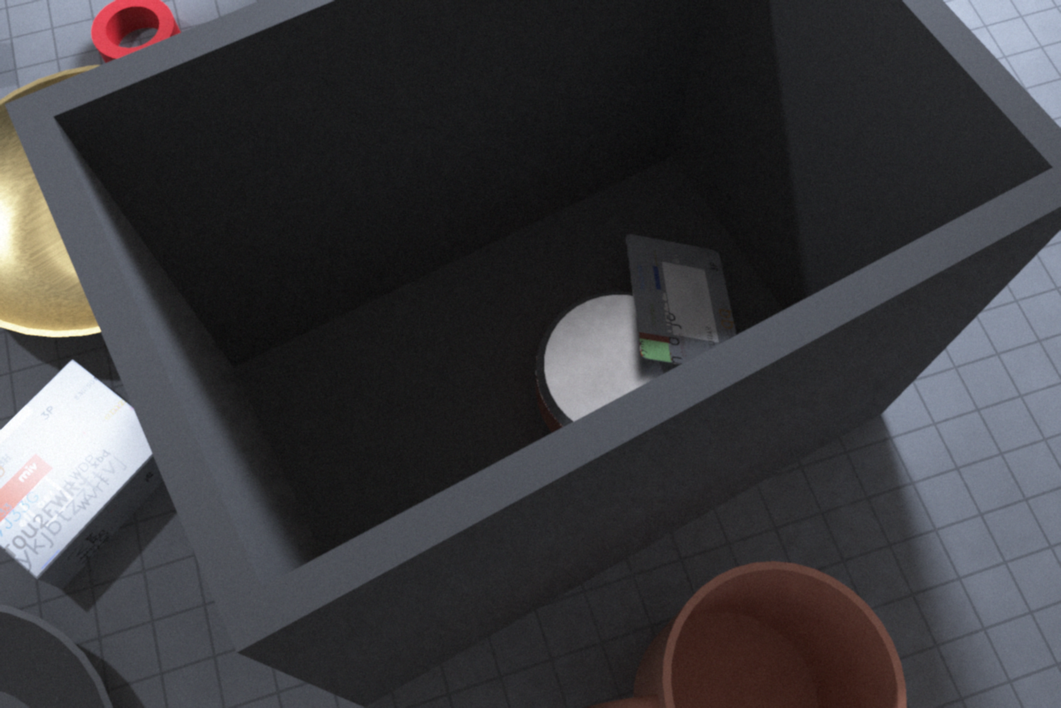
Which is the far one, pixel x=269, y=564 or pixel x=639, y=685?

Pixel x=639, y=685, by depth.

Which is the far one, the box located at x=70, y=475 or pixel x=615, y=247?

Pixel x=615, y=247, by depth.

Which is the far one, pixel x=586, y=197 or pixel x=632, y=703?

Pixel x=586, y=197, by depth.

How far is the card located at x=678, y=299 from me, looking through this camera?

It's about 50.6 cm away.

Say the depth of pixel x=37, y=641.

45.3 cm or so.

Distance between pixel x=37, y=641 and the card located at x=678, y=299 please

The distance is about 34.5 cm.

Depth estimate for pixel x=244, y=347, please.

Looks like 51.4 cm.

